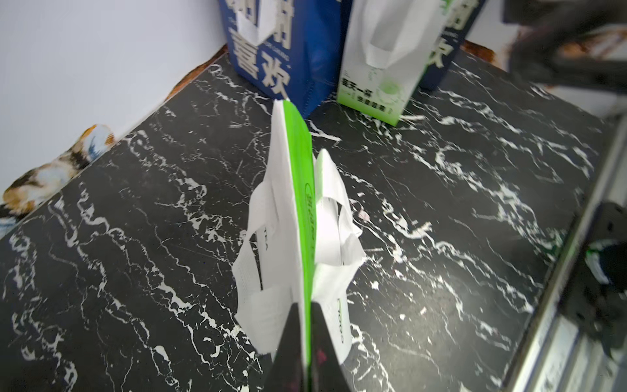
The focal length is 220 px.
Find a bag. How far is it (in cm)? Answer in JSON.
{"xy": [395, 29], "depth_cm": 26.7}
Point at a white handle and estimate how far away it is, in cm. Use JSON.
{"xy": [255, 34], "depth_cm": 31.4}
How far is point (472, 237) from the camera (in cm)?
34.7
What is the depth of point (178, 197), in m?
0.38
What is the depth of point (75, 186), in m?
0.39
